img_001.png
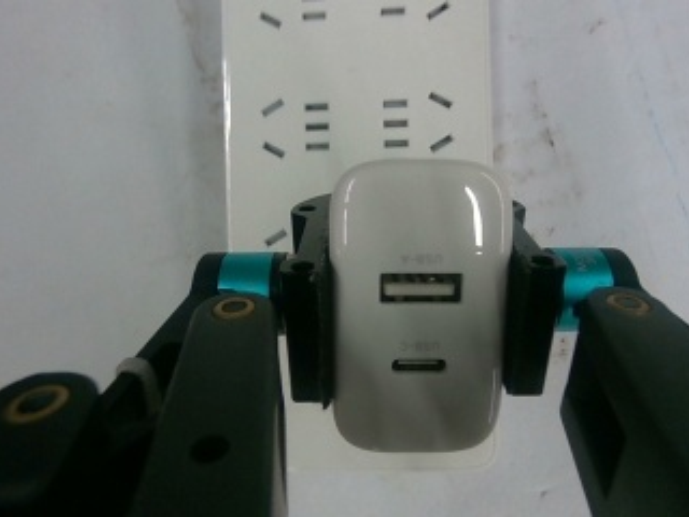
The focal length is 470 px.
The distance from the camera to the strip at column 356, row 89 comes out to 14.8 cm.
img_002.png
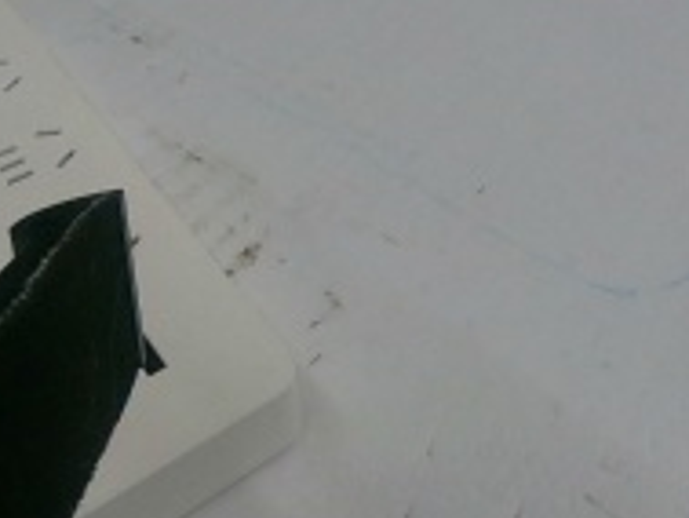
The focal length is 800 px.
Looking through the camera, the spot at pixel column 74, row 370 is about 9.4 cm away.
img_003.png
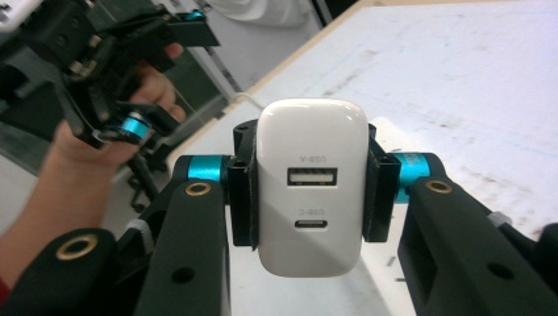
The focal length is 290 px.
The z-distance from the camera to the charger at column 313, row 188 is 8.7 cm.
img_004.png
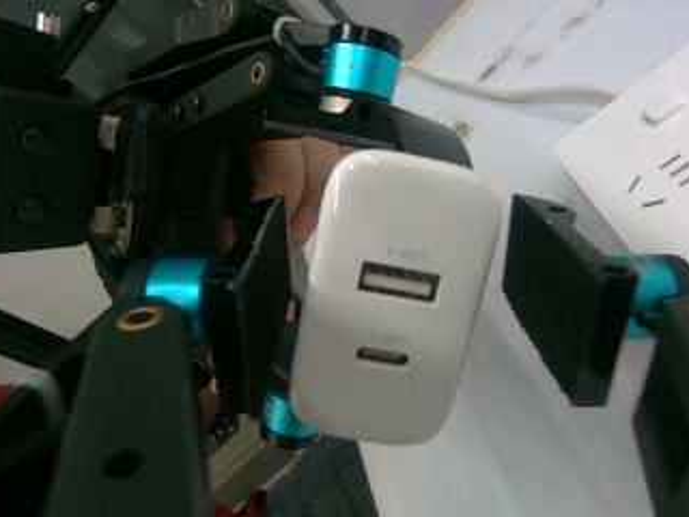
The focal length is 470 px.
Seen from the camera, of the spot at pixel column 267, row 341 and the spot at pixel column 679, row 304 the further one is the spot at pixel column 267, row 341.
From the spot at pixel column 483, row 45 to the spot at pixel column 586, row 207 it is 25.0 cm.
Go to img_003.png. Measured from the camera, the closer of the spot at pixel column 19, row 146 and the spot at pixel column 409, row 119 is the spot at pixel column 409, row 119.
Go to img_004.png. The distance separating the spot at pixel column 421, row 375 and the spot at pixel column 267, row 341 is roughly 3.3 cm.
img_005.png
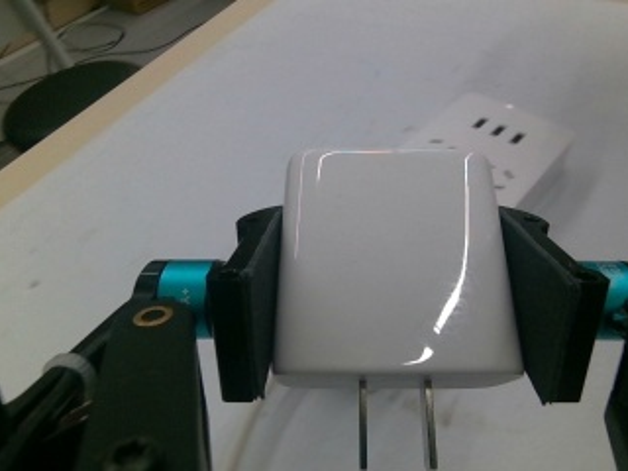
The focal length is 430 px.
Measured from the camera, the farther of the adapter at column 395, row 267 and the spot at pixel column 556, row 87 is the spot at pixel column 556, row 87.
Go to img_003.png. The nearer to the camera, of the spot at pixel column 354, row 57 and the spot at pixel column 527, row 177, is the spot at pixel column 527, row 177.
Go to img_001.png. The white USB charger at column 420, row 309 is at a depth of 9.1 cm.
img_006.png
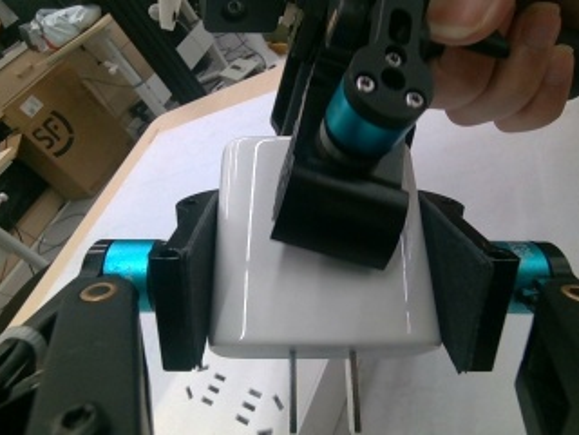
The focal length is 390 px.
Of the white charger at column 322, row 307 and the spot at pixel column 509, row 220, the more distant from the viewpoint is the spot at pixel column 509, row 220.
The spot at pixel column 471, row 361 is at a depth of 8.0 cm.
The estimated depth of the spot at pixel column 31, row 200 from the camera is 246.3 cm.
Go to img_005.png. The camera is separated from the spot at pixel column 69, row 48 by 221.3 cm.
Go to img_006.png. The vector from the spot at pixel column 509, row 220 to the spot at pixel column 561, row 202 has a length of 2.7 cm.
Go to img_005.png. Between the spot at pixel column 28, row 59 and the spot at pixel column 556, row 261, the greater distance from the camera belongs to the spot at pixel column 28, row 59.
